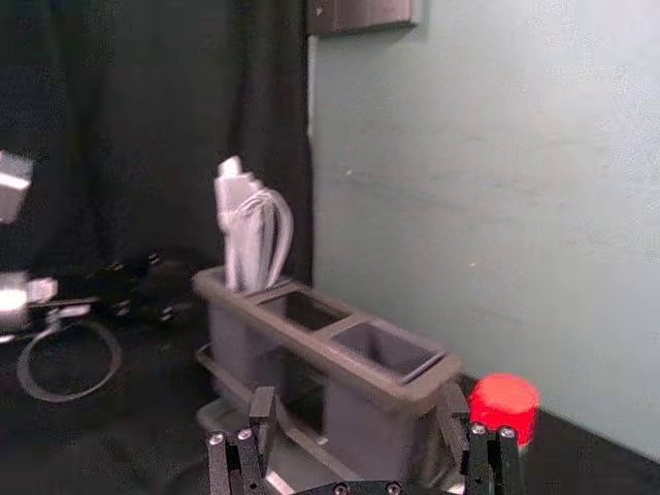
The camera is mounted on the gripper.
Input: Is pixel (289,74) in front of pixel (67,334), as seen from the camera?
Output: No
Input: What's the distance to pixel (320,80) from the camera position in cm? Number only.
Output: 92.5
Input: Which one's nearer, pixel (75,48) or pixel (357,287)?
Output: pixel (75,48)
Input: Pixel (299,203) — depth in cm? Number only.
Output: 98.8
Input: Please estimate how far pixel (357,287) lies from pixel (75,48). Use cm. Number only.
Output: 72.7
